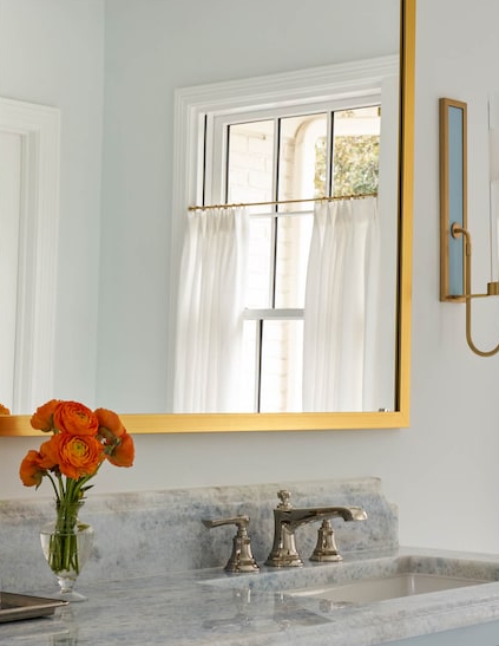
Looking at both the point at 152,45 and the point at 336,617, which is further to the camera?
the point at 152,45

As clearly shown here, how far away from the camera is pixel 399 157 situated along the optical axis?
2586 millimetres

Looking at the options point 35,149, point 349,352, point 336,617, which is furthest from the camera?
point 349,352

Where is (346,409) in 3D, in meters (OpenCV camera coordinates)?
(0.18, 0.16, 2.47)

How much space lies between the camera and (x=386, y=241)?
2554 millimetres

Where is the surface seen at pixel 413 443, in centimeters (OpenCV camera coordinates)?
(34, 25, 265)

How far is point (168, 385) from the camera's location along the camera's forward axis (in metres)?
2.15

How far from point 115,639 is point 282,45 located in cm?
126

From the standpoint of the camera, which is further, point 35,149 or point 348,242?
point 348,242

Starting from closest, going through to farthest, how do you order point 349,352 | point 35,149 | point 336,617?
1. point 336,617
2. point 35,149
3. point 349,352

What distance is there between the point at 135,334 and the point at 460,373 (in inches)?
36.7

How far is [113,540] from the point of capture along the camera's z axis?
2.03 meters

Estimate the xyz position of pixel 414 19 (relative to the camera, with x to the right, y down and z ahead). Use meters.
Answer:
(0.33, -0.61, 2.64)

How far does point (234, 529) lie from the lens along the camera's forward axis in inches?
87.8

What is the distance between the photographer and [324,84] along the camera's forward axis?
96.5 inches

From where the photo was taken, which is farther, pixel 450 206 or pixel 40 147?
pixel 450 206

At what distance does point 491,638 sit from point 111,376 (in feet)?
2.33

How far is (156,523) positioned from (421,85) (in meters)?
1.11

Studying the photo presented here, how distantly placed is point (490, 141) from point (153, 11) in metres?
0.77

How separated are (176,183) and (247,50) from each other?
0.31 meters

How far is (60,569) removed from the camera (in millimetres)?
1766

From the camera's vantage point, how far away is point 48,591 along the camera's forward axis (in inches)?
74.6

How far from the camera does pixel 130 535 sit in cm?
205
